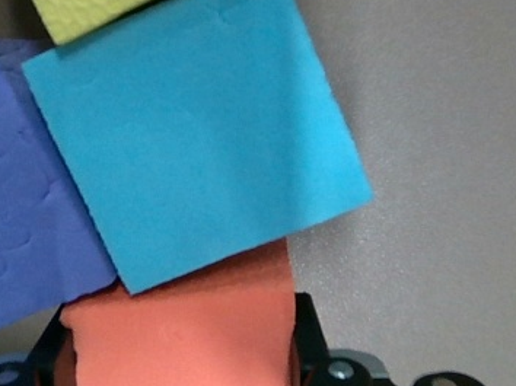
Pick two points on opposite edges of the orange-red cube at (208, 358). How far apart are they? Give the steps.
True size ≈ 5.1 cm
Edge pixels: (76, 372), (289, 351)
Size in the image = √((289 - 76)² + (372 - 351)²) = 214 px
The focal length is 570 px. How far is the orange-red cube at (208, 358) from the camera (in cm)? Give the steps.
Distance from the camera = focal length × true size / size in the image = 570 × 5.1 / 214 = 13.6 cm
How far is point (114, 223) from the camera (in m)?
0.126
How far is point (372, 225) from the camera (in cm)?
18.6
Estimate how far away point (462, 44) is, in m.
0.177
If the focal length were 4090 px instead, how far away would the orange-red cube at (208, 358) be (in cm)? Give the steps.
Distance from the camera = focal length × true size / size in the image = 4090 × 5.1 / 214 = 97.5 cm
